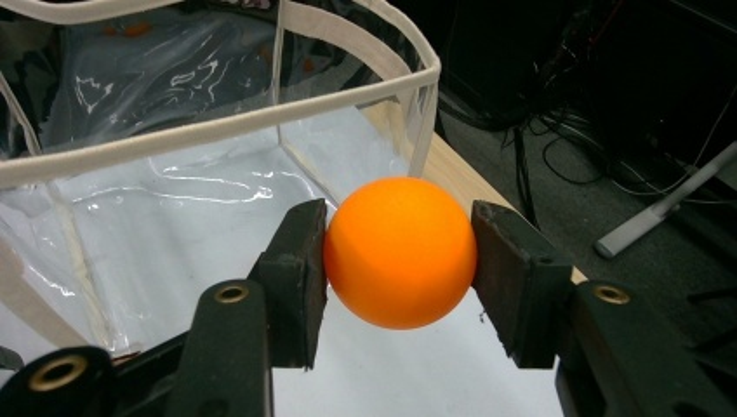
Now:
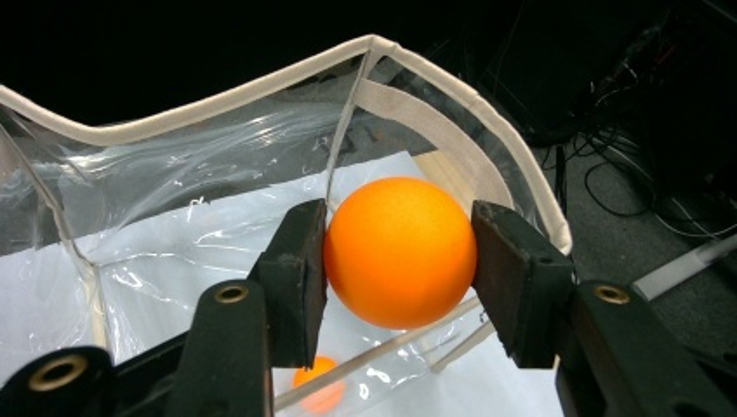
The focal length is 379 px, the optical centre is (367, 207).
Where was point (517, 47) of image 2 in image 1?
[462, 39]
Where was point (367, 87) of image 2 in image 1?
[290, 8]
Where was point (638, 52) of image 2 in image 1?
[573, 35]
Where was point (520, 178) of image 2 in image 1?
[412, 48]
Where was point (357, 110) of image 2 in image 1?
[287, 35]
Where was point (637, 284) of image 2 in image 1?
[601, 242]
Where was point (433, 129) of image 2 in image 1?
[353, 41]
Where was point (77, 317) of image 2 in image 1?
[54, 243]
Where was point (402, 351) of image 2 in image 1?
hidden
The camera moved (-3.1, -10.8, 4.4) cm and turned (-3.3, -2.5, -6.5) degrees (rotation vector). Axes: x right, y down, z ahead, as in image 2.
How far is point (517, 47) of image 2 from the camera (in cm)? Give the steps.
Same point in image 1: (462, 39)
Lens distortion: small
Without the rotation = (462, 39) rotated by (3.3, 2.5, 6.5) degrees = (503, 23)
Parallax in y = 23 - 47 = -24 px
Pixels from centre = 23 - 207 = -184 px
Depth = (focal length * move down - pixels from centre * move ahead) / parallax = (379 * (-10.8) - (-184) * 4.4) / (-24) = (-4093.2 - (-809.6)) / (-24) = -3283.6 / (-24) = 136.8 cm
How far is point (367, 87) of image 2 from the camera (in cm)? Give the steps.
Same point in image 1: (290, 8)
Lens distortion: small
Without the rotation = (290, 8) rotated by (3.3, 2.5, 6.5) degrees = (330, -26)
Parallax in y = -26 - 87 = -113 px
Pixels from centre = -26 - 207 = -233 px
Depth = (focal length * move down - pixels from centre * move ahead) / parallax = (379 * (-10.8) - (-233) * 4.4) / (-113) = (-4093.2 - (-1025.2)) / (-113) = -3068 / (-113) = 27.2 cm
